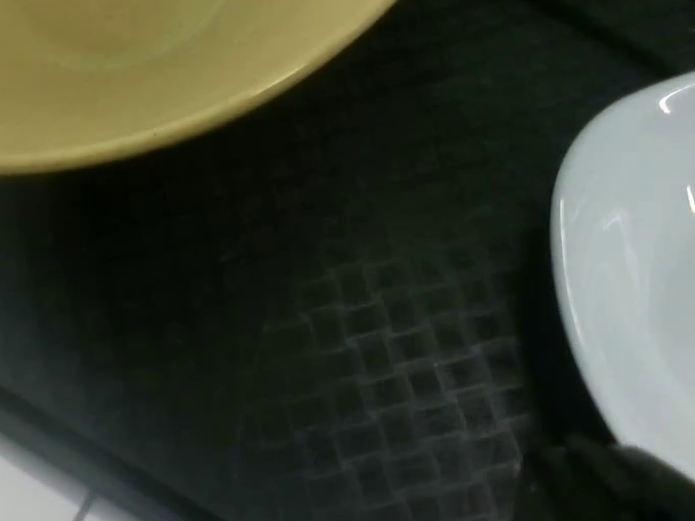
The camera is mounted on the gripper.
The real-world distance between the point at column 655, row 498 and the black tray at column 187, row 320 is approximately 17.6 cm.
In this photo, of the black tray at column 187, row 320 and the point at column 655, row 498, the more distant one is the black tray at column 187, row 320.
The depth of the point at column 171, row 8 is 29.4 cm.
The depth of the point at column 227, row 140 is 28.0 cm.
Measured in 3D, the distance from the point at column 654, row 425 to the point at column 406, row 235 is 8.2 cm.
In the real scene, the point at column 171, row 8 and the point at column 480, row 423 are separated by 16.0 cm, point to point.
